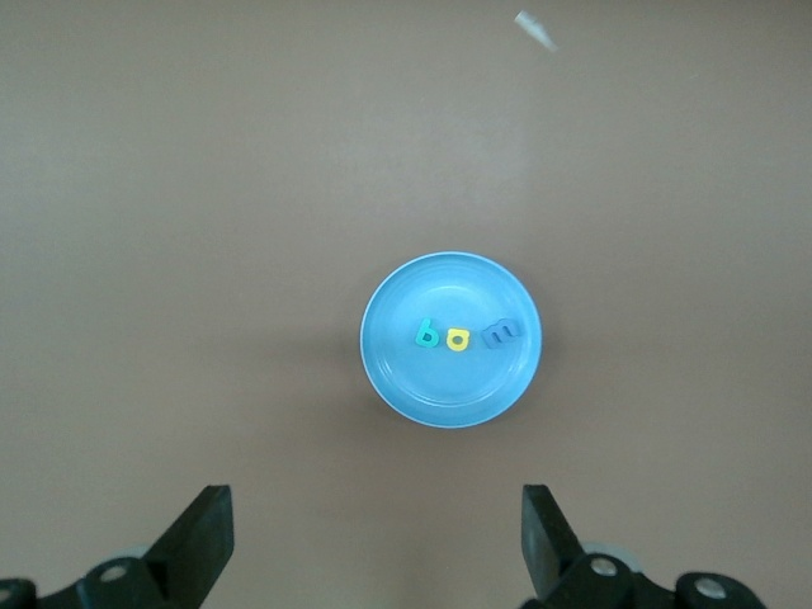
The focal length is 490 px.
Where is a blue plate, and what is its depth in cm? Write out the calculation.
Position in the image: (452, 324)
Edges: (360, 340), (541, 340)
Apparent span = 541 - 360 = 181 px
Actual span ≈ 19.6 cm
Distance from the camera = focal length · actual span / apparent span = 490 · 19.6 / 181 = 53.1 cm
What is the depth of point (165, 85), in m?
0.53
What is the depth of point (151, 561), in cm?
11.3
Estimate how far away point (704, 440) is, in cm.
56.6
